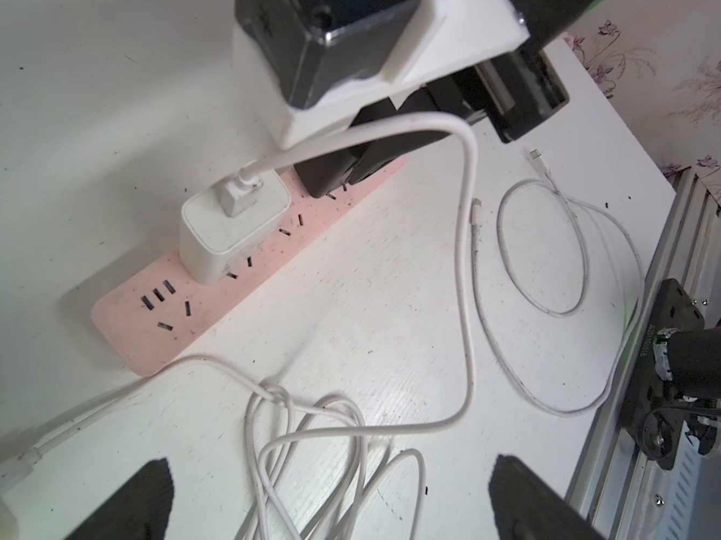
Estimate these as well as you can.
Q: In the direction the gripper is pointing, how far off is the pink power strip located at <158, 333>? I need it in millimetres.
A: 90 millimeters
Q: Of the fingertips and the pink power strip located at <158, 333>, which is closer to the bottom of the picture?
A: The fingertips
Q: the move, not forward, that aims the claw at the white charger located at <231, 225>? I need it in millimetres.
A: Left: 43 millimeters, up: 35 millimeters
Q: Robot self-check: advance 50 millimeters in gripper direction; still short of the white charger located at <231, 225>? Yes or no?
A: Yes
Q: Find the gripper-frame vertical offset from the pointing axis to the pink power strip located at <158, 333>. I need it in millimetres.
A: Down: 22 millimeters
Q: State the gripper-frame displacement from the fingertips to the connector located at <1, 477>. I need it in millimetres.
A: Left: 145 millimeters, down: 58 millimeters, forward: 41 millimeters
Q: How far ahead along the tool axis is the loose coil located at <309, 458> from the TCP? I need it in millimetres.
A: 91 millimeters
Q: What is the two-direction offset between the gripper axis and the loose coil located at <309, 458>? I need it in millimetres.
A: Left: 16 millimeters, down: 112 millimeters
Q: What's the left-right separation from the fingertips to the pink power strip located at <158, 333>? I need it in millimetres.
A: Left: 90 millimeters
